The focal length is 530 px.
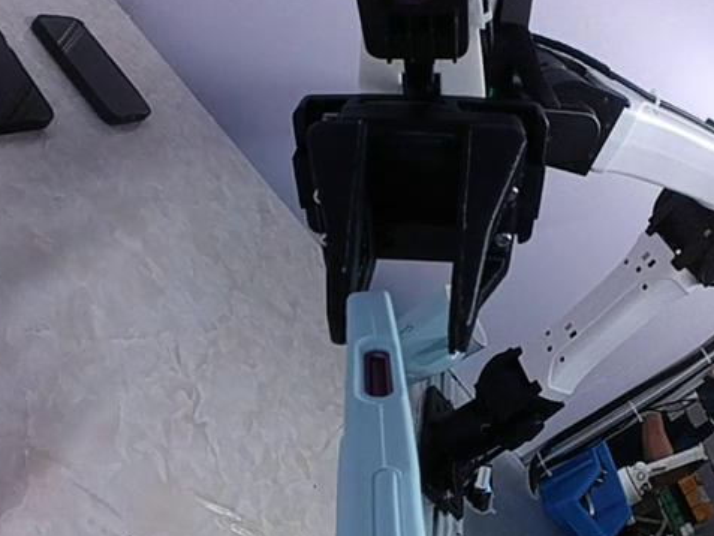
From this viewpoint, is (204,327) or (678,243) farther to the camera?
(678,243)

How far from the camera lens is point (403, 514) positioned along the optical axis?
67 millimetres

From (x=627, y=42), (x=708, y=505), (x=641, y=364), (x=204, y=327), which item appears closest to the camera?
(x=204, y=327)

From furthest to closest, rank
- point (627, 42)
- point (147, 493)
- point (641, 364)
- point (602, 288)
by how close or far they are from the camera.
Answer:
point (641, 364) → point (627, 42) → point (602, 288) → point (147, 493)

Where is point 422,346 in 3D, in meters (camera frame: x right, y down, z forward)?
(0.072, 0.085, 0.569)

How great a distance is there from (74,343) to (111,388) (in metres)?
0.034

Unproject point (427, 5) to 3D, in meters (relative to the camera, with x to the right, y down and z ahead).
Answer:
(0.021, -0.082, 0.149)

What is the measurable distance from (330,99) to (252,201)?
0.402 m

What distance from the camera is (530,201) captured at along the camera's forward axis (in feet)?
0.676

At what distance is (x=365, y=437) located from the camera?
0.277 feet

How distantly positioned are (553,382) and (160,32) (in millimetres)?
712

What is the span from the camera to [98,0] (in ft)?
1.894

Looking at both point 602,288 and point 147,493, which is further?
point 602,288

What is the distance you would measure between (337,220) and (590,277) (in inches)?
25.30

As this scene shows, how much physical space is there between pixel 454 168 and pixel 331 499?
0.934 ft

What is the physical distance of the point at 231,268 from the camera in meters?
0.468

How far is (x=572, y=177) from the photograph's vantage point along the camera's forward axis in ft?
2.215

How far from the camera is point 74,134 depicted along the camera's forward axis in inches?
15.15

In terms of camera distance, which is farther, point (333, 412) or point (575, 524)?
point (575, 524)

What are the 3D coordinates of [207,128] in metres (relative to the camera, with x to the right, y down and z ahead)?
(-0.183, -0.173, 0.620)

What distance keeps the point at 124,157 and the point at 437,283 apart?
0.469 metres

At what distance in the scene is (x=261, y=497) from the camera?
1.043 ft

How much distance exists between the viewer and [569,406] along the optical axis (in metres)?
0.781
